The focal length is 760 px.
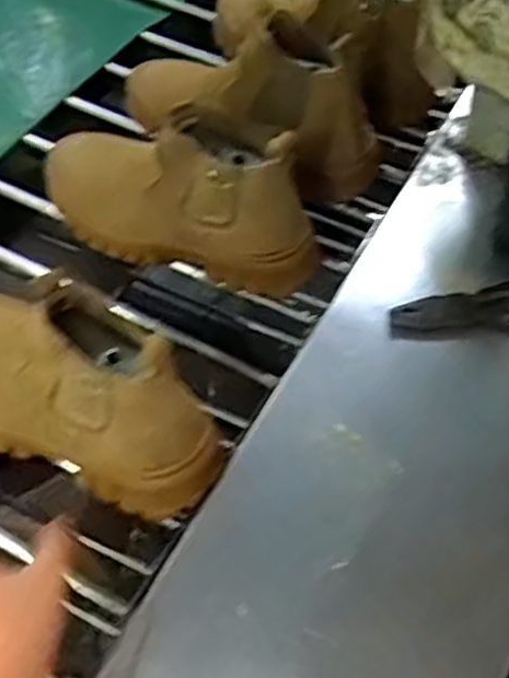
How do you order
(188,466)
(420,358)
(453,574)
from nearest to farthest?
(453,574), (188,466), (420,358)

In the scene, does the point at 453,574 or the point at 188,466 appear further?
the point at 188,466

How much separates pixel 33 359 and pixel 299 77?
0.347 metres

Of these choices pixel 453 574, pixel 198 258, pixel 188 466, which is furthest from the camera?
pixel 198 258

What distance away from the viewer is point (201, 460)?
1.907ft

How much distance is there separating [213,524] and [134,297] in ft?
2.197

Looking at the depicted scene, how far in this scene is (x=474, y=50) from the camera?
1.996 ft

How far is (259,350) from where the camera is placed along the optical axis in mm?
1131

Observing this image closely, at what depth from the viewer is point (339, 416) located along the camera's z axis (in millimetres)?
595

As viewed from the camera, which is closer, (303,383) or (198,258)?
(303,383)

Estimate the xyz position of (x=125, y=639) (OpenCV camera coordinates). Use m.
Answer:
(-0.084, 0.201, 0.527)

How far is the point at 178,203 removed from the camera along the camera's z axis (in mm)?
683

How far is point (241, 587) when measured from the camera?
0.537 metres

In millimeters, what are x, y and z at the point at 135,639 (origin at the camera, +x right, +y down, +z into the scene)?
(-77, 201, 525)

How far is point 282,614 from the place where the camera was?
524mm

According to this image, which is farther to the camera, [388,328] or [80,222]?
[80,222]

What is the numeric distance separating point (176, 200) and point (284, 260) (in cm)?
10.8

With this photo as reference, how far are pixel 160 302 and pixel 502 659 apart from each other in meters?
0.806

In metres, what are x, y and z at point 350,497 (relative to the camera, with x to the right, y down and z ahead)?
(0.072, 0.116, 0.550)

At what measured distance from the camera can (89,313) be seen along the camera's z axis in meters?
0.561

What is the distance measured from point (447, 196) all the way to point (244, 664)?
477mm

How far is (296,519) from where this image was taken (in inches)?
21.66

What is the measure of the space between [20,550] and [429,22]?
0.543m
